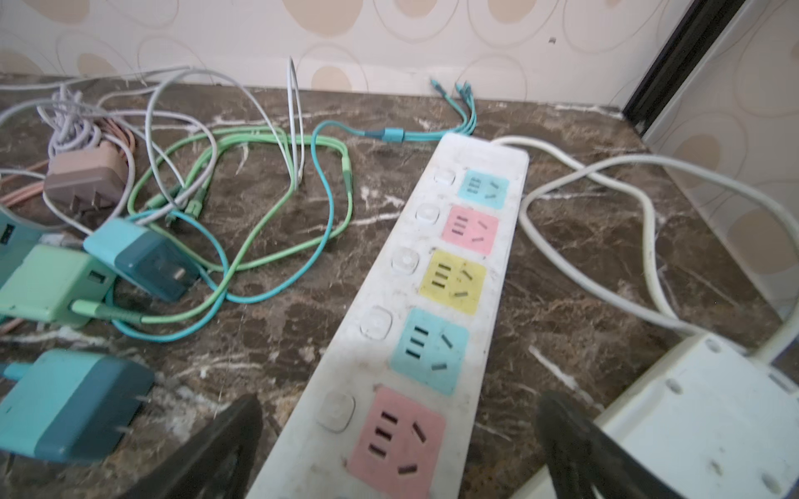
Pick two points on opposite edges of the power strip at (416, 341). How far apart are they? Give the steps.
Actual span ≈ 7.8 cm
Edge pixels: (351, 305), (482, 377)
Span in pixels = √((482 − 351)² + (377 − 305)²) = 149 px
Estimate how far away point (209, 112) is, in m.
0.324
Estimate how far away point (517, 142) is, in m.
0.301
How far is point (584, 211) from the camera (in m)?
0.248
